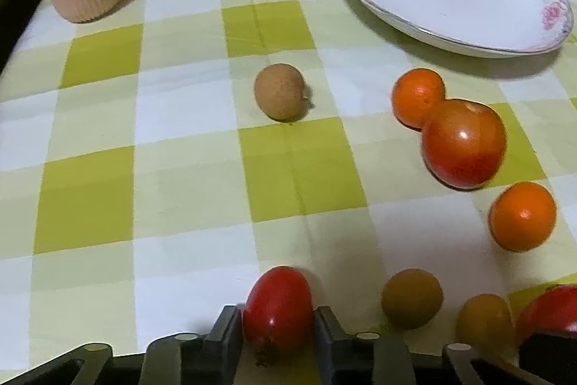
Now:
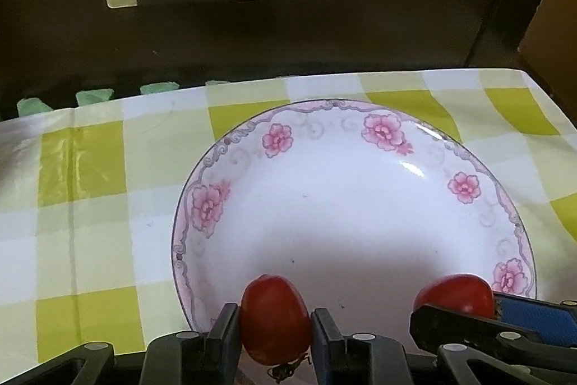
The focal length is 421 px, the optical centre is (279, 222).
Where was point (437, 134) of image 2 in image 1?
out of view
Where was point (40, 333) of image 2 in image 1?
[226, 22]
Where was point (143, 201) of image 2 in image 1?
out of view
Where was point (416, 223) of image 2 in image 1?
out of view
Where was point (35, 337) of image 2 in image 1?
[222, 25]
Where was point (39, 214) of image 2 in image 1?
out of view
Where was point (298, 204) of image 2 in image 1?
out of view
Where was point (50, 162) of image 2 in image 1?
out of view
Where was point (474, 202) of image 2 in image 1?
out of view
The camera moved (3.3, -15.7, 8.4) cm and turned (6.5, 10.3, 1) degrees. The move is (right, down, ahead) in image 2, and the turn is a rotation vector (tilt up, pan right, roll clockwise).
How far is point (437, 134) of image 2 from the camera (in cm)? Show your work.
Same point in image 1: out of view, so can't triangulate
Depth by eye ≈ 23.3 cm
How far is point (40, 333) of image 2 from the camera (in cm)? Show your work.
Same point in image 1: (226, 22)
Lens distortion: too large to triangulate
Depth by eye ≈ 17.6 cm
